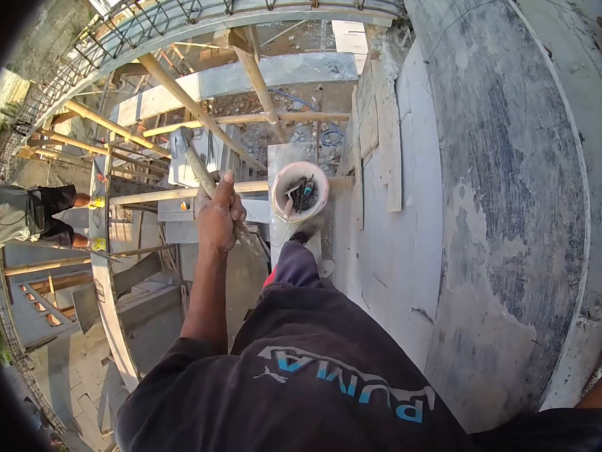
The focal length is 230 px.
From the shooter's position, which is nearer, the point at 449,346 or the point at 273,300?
the point at 449,346

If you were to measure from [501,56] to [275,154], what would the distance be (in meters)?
1.279

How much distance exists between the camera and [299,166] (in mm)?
1152

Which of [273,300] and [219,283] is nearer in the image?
[219,283]

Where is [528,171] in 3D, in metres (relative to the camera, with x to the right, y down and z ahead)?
(0.198, -0.048, 0.124)

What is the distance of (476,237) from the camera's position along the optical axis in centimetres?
21.3

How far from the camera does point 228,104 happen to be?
310.0 centimetres

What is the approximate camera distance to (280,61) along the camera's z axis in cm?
136.8

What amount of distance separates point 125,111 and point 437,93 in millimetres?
2352

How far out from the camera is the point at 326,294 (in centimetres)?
46.4

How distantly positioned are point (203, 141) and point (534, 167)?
2.192 m

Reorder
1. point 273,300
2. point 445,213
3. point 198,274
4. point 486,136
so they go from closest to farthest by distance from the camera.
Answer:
point 486,136 < point 445,213 < point 198,274 < point 273,300

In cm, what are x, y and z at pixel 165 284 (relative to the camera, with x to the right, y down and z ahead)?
(-190.7, 81.3, 276.8)

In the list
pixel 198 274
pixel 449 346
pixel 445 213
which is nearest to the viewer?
pixel 449 346

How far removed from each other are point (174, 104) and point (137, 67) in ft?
3.167

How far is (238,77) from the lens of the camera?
4.836 feet

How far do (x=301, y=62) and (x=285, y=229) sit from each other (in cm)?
119.4

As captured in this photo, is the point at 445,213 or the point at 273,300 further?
the point at 273,300

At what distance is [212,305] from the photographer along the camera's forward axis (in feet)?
1.099

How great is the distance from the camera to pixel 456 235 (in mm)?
263

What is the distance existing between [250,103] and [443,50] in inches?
138.15

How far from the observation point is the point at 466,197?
0.236 m

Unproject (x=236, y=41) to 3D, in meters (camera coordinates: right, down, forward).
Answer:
(-0.230, -0.599, 0.558)
